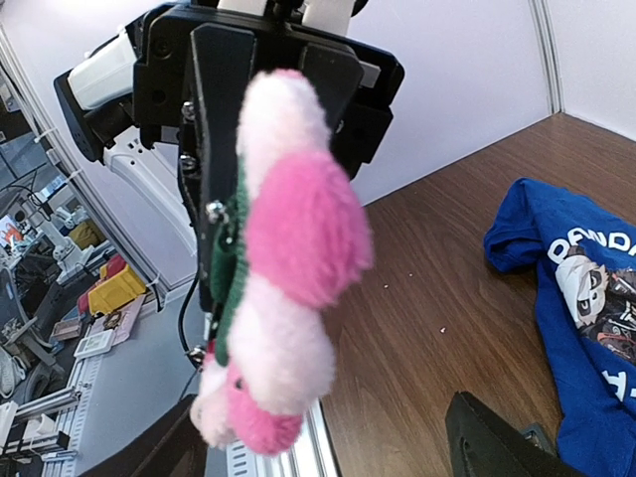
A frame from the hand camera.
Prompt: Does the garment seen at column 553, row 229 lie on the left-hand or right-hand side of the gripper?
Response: To reach the garment seen at column 553, row 229, the hand has to go right.

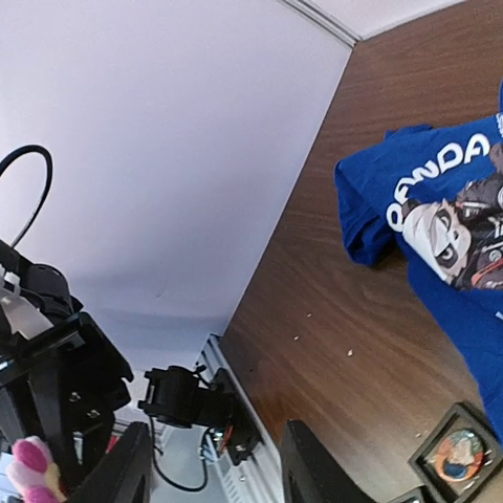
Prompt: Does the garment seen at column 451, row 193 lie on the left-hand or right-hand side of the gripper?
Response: To reach the garment seen at column 451, row 193, the hand has to go right.

